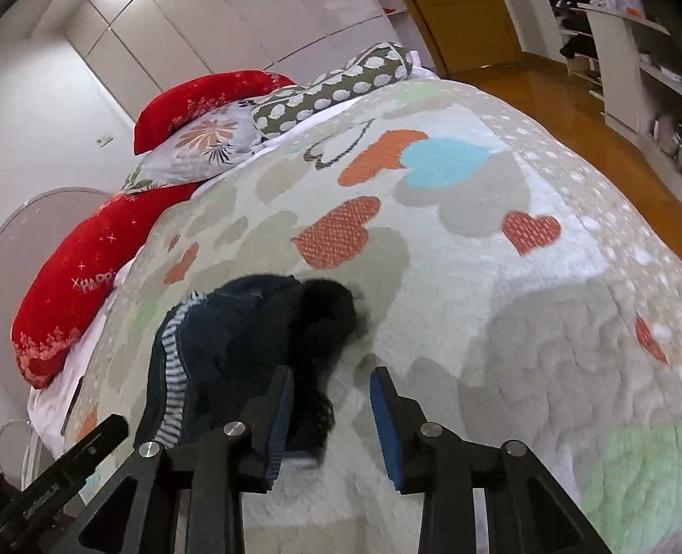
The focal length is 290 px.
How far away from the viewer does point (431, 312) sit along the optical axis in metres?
0.164

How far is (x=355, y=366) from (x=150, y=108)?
2.983 feet

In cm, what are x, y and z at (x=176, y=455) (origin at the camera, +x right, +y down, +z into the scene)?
(-4.7, 5.1, 6.1)

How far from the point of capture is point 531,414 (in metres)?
0.101

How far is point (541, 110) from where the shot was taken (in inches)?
45.24

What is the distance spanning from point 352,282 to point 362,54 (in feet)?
1.948

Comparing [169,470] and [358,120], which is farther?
[358,120]

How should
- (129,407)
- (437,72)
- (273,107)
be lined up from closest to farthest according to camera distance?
(129,407) < (273,107) < (437,72)

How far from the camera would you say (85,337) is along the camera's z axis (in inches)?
23.24

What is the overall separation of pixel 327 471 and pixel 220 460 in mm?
93

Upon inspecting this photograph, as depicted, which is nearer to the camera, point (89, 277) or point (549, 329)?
point (549, 329)

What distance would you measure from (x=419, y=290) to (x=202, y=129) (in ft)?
2.618

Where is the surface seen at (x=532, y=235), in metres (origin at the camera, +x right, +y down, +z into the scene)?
(0.128, -0.030, 0.162)

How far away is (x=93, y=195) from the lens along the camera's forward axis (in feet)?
4.400

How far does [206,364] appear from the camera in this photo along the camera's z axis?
5.96 inches

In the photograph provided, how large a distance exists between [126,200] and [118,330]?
44.8cm

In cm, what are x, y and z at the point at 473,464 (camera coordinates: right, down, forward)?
(3.6, 4.9, 5.9)

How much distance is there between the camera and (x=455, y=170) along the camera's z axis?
235mm

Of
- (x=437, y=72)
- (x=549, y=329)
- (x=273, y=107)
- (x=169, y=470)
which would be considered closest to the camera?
(x=169, y=470)

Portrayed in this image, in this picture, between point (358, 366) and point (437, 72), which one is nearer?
point (358, 366)

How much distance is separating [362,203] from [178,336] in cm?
19.6

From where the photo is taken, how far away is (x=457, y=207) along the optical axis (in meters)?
0.208

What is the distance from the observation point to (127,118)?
5.534 feet
